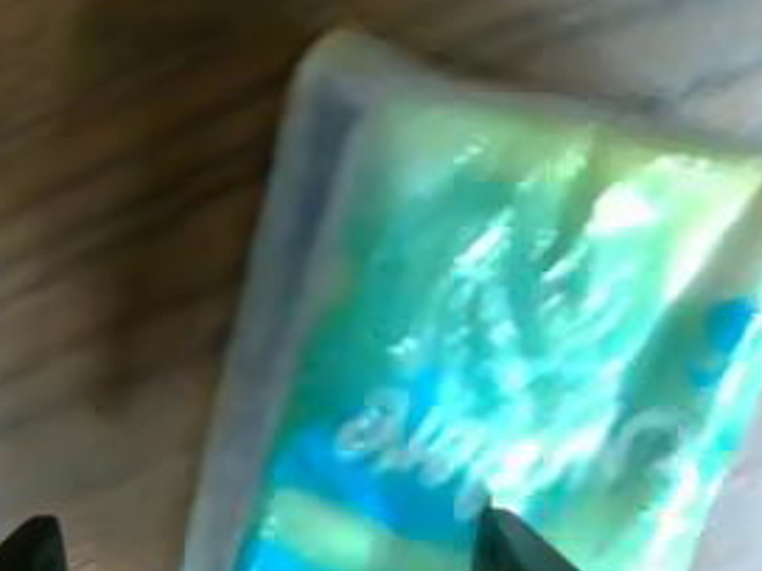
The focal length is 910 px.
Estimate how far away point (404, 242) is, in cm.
9.3
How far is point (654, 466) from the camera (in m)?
0.10
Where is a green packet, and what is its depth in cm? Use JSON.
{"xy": [533, 264], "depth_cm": 9.5}
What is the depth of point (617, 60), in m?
0.11
